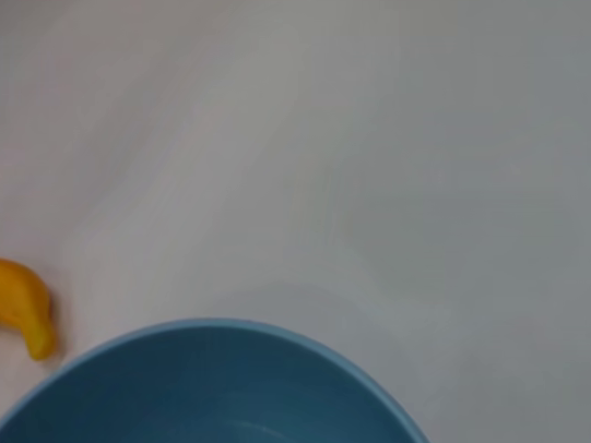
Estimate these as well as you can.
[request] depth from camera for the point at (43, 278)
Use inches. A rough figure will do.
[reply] ~16 inches
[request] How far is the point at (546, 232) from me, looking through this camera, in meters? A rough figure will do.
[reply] ~0.30 meters
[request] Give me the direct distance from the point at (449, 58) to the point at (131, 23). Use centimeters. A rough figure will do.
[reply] ~32 centimeters
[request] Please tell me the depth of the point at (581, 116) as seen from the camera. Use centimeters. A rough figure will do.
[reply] ~34 centimeters
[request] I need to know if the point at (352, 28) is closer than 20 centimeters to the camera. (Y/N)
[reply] N
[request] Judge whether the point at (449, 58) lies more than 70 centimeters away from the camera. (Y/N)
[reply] N
